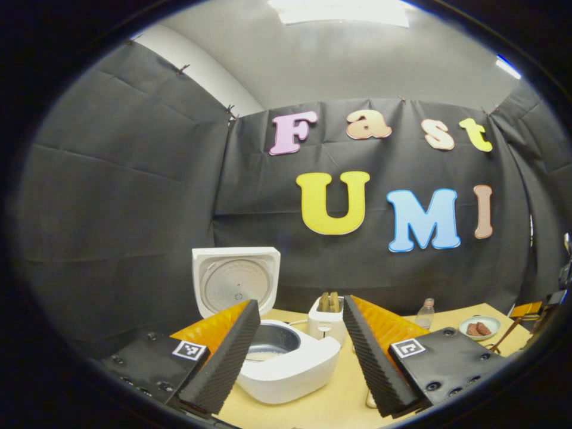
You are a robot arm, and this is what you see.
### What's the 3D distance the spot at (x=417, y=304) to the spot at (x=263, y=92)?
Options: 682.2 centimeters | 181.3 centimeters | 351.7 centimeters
351.7 centimeters

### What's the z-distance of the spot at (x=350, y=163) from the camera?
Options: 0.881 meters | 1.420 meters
0.881 meters

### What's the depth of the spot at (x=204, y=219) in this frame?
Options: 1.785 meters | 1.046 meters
1.046 meters

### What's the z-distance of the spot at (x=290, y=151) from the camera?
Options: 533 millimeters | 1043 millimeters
1043 millimeters

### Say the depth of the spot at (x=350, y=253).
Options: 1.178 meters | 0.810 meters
0.810 meters

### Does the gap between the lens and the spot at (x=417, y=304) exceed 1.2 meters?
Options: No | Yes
No

